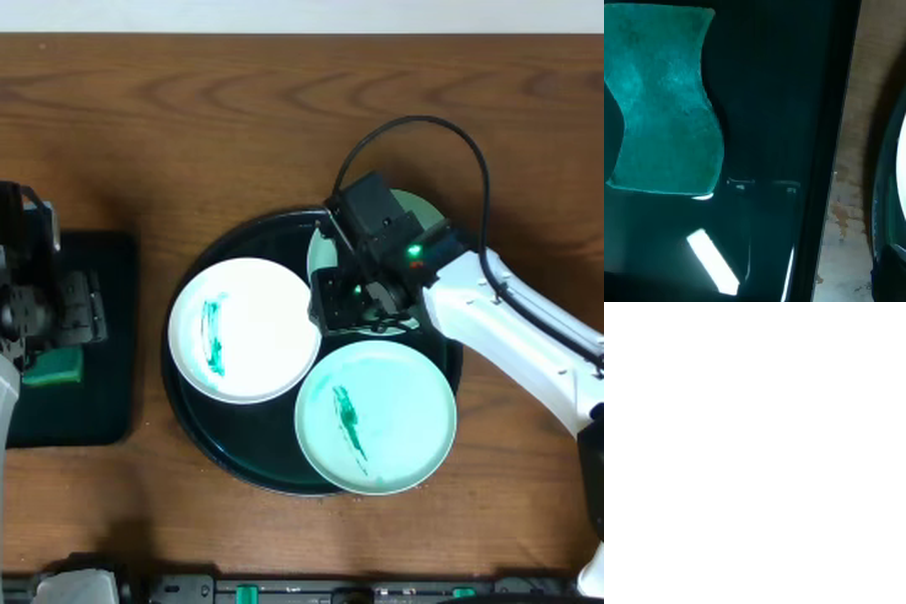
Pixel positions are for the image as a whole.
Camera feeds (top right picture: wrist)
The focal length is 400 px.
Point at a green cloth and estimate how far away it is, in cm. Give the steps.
Position in the image: (660, 100)
Endpoints: (653, 3), (667, 193)
Size in pixels = √((667 − 653)² + (193 − 3)²) = 191 px
Real size ≈ 11.6 cm
Depth = focal length × real size / size in pixels = 400 × 11.6 / 191 = 24.3 cm
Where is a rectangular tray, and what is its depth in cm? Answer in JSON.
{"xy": [830, 86], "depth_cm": 26.0}
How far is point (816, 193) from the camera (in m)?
0.263
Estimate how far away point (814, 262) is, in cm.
24.9
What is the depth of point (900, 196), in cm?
24.4
